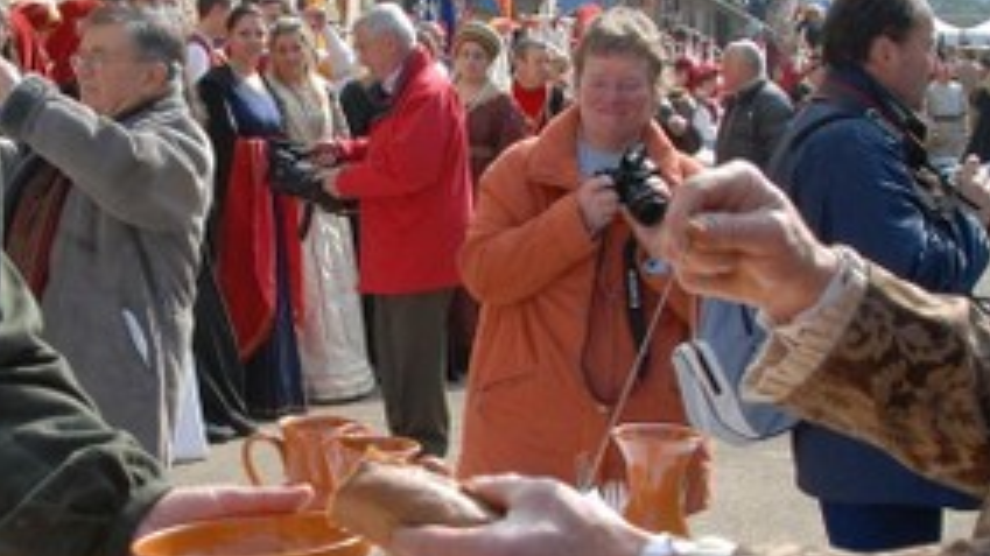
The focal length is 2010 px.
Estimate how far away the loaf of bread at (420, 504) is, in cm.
166.4
